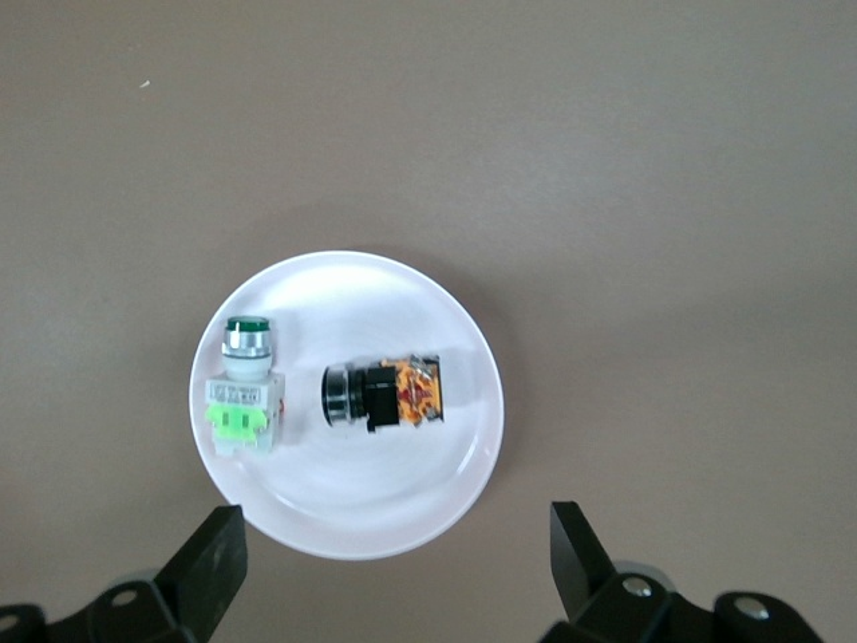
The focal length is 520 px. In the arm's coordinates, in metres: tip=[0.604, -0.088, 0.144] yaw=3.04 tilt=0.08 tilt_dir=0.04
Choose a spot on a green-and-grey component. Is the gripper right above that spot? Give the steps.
Green-and-grey component: pixel (243, 390)
Spot straight below the gripper: (428, 402)
Gap right in the image ≈ -0.104 m
Gap up in the image ≈ 0.007 m
Image right, in the arm's axes = (cos(yaw), sin(yaw)) = (cos(3.04), sin(3.04)) = (-0.995, 0.101)
Image up, in the arm's axes = (-sin(yaw), cos(yaw)) = (-0.101, -0.995)
Move = gap right × image right + gap up × image up = -0.104 × (-0.995, 0.101) + 0.007 × (-0.101, -0.995) = (0.103, -0.017) m
New position = tip + move = (0.604, -0.088) + (0.103, -0.017) = (0.707, -0.105) m
Length of the move = √(0.103² + (-0.017)²) = 0.104 m
Lined up (within 0.02 m)? 0.104 ≥ 0.02, so no
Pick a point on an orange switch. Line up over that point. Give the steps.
Orange switch: pixel (382, 395)
Spot straight below the gripper: (428, 402)
Gap right in the image ≈ -0.026 m
Gap up in the image ≈ 0.004 m
Image right, in the arm's axes = (cos(yaw), sin(yaw)) = (cos(3.04), sin(3.04)) = (-0.995, 0.101)
Image up, in the arm's axes = (-sin(yaw), cos(yaw)) = (-0.101, -0.995)
Move = gap right × image right + gap up × image up = -0.026 × (-0.995, 0.101) + 0.004 × (-0.101, -0.995) = (0.025, -0.007) m
New position = tip + move = (0.604, -0.088) + (0.025, -0.007) = (0.629, -0.095) m
Length of the move = √(0.025² + (-0.007)²) = 0.026 m
Lined up before the move (within 0.02 m)? 0.026 ≥ 0.02, so no
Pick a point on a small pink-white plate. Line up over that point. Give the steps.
Small pink-white plate: pixel (362, 504)
Spot straight below the gripper: (428, 402)
Gap right in the image ≈ -0.045 m
Gap up in the image ≈ -0.074 m
Image right, in the arm's axes = (cos(yaw), sin(yaw)) = (cos(3.04), sin(3.04)) = (-0.995, 0.101)
Image up, in the arm's axes = (-sin(yaw), cos(yaw)) = (-0.101, -0.995)
Move = gap right × image right + gap up × image up = -0.045 × (-0.995, 0.101) + (-0.074) × (-0.101, -0.995) = (0.052, 0.069) m
New position = tip + move = (0.604, -0.088) + (0.052, 0.069) = (0.656, -0.019) m
Length of the move = √(0.052² + 0.069²) = 0.086 m
Lined up before the move (within 0.02 m)? 0.086 ≥ 0.02, so no
